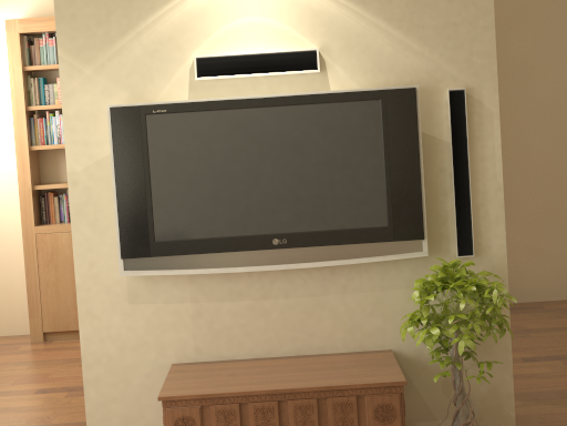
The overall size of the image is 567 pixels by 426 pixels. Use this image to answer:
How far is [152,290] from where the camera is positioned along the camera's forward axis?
4502mm

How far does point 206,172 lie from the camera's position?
4335mm

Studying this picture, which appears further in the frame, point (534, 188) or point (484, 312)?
point (534, 188)

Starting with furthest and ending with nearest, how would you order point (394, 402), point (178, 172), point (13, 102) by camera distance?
point (13, 102), point (178, 172), point (394, 402)

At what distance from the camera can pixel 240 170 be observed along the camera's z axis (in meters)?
4.33

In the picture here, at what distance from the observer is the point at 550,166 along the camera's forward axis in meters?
7.70

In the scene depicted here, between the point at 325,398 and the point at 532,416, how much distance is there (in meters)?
1.49

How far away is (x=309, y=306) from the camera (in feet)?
14.8

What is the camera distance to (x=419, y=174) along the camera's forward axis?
14.2 ft

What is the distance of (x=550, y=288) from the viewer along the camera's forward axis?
307 inches

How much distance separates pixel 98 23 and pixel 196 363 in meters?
1.60

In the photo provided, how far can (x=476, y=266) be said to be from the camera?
4.49 m

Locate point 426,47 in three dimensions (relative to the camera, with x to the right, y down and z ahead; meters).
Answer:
(0.65, -0.75, 4.40)

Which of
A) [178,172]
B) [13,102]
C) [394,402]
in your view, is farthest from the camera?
[13,102]

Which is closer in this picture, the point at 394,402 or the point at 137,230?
the point at 394,402

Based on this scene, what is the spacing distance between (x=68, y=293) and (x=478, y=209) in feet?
13.0

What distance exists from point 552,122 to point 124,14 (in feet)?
14.2

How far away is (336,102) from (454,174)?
63 centimetres

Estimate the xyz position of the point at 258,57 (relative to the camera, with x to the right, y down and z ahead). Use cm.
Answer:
(-11, -70, 436)

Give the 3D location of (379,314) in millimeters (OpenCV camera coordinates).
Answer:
(438, 462, 4514)

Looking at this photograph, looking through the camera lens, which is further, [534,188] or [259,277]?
[534,188]

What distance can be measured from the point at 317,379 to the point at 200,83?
4.61ft

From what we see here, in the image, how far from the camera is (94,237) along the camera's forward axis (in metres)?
4.48
